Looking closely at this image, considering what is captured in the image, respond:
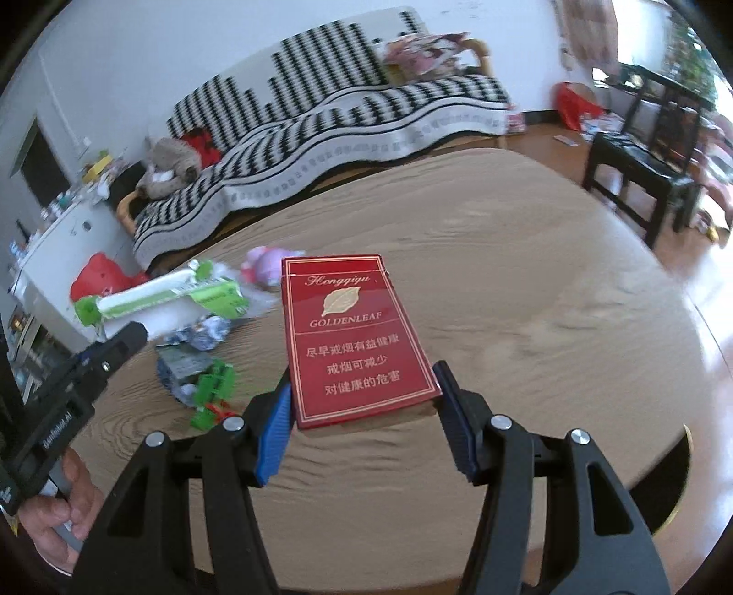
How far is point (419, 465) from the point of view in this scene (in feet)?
0.555

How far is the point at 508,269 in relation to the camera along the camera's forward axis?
25.0 cm

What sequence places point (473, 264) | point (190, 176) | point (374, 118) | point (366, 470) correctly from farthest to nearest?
point (190, 176)
point (374, 118)
point (473, 264)
point (366, 470)

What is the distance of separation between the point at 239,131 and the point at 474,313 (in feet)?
4.704

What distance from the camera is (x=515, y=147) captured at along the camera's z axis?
1.268 meters

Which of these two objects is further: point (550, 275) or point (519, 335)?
point (550, 275)

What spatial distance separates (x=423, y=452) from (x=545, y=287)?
181 millimetres

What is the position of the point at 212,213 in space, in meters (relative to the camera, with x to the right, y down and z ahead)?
(-0.576, -0.321, 0.890)

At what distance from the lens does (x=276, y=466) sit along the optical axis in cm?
7.6

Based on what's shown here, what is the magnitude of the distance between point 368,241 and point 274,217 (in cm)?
23.1

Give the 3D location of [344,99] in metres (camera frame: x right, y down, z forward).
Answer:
(-0.107, -0.920, 1.045)

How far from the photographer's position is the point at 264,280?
1.051ft

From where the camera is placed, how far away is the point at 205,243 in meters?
0.967

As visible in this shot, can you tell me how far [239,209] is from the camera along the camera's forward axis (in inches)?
34.94

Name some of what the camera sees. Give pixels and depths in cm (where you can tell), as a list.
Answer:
- striped sofa (321, 124): 80.0 cm
- red cigarette pack (351, 339): 11.3 cm
- dark chair (642, 170)
- blue-grey wrapper (183, 362): 27.3 cm

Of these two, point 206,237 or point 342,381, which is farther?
point 206,237

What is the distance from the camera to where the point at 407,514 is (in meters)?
0.148

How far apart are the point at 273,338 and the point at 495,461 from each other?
0.266 m
